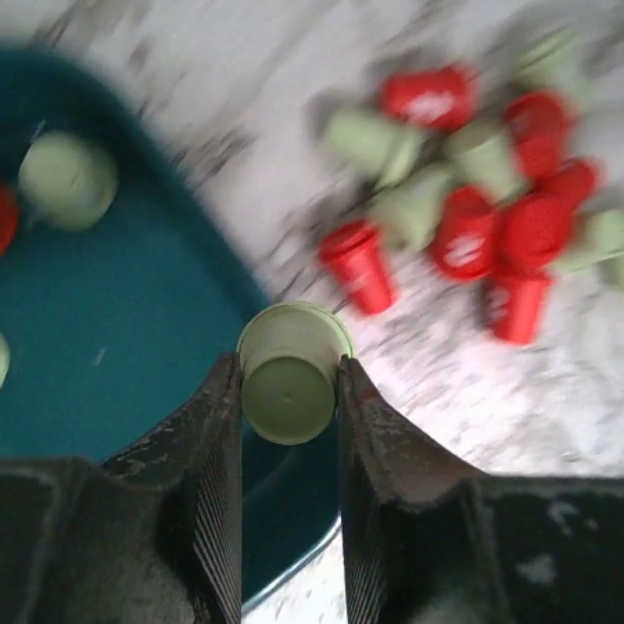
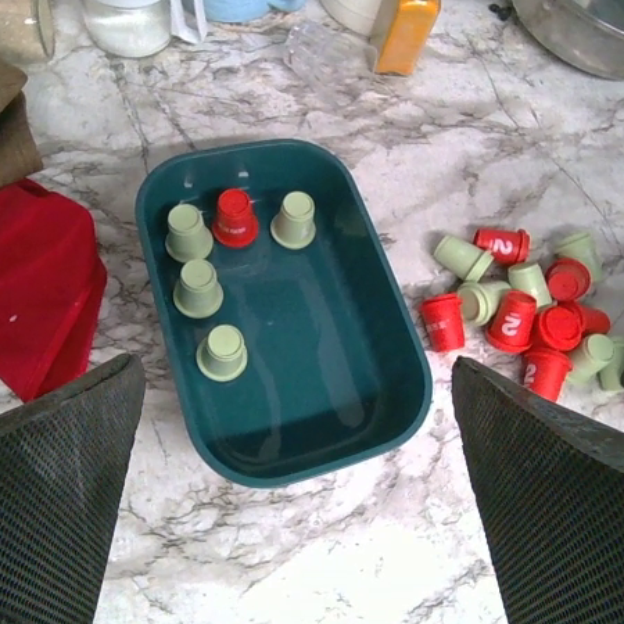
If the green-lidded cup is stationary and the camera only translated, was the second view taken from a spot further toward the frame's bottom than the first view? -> no
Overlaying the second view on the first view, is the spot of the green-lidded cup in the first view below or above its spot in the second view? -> above
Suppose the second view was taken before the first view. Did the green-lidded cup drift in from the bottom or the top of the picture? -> the bottom
